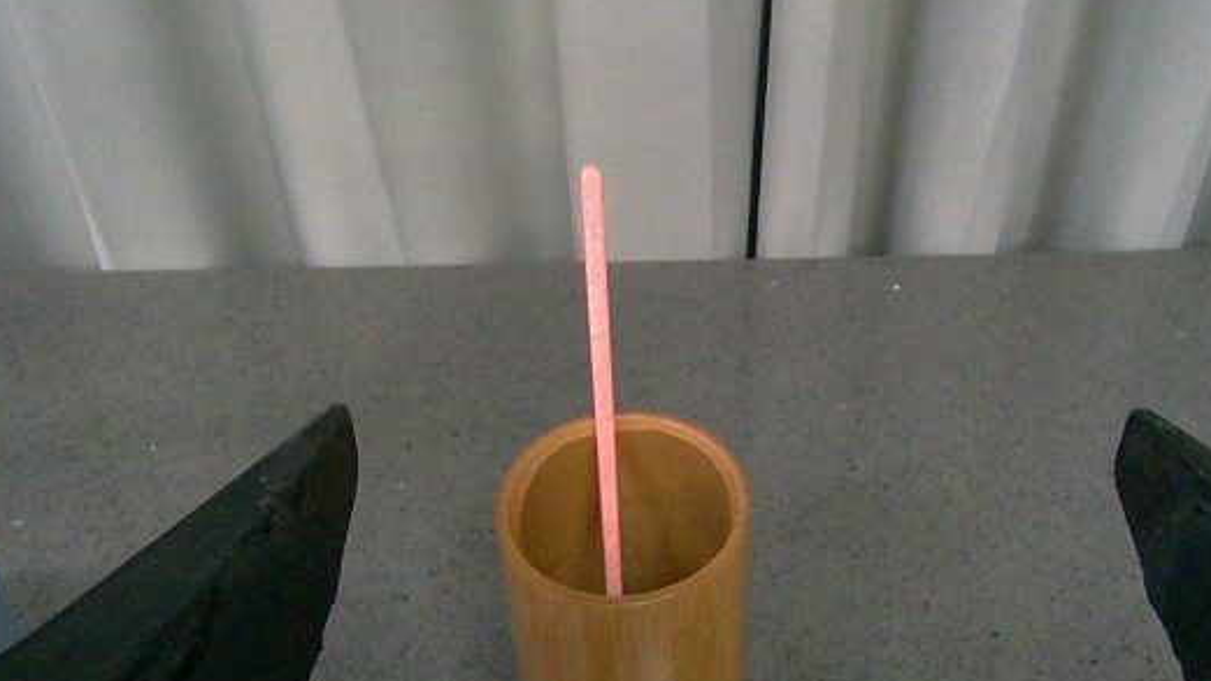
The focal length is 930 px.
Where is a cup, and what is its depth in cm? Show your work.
Location: (633, 677)
Endpoints: (507, 591), (744, 591)
Span in pixels = 744 − 507 = 237 px
True span ≈ 7.1 cm
Distance = focal length × true span ÷ span in pixels = 930 × 7.1 ÷ 237 = 27.9 cm
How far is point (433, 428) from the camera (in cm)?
51.0
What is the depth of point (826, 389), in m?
0.53
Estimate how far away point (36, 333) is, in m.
0.60
